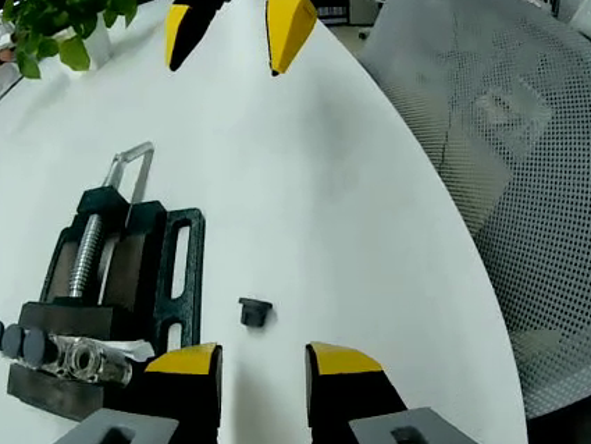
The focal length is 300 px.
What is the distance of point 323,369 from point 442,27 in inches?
12.05

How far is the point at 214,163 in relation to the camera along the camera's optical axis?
240 mm

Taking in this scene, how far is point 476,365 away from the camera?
0.433 ft

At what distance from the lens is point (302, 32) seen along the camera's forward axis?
0.139m

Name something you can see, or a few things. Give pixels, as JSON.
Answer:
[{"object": "mesh chair", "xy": [512, 146]}]

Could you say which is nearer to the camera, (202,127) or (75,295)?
(75,295)

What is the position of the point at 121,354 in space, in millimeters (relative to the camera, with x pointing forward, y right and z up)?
(109, -78, -62)

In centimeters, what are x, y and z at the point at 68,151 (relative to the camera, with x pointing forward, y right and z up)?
(28.5, -28.4, 9.2)

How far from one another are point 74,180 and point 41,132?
0.231 meters

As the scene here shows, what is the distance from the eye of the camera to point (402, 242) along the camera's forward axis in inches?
7.27

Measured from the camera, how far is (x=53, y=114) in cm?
37.3

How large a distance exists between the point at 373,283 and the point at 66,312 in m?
0.175

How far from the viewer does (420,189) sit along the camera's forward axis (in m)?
0.210

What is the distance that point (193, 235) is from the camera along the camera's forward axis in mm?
187

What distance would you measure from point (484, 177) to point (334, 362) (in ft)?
0.630

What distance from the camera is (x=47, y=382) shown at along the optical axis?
0.090 m

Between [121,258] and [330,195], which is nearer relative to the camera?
[121,258]

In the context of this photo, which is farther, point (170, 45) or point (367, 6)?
point (367, 6)
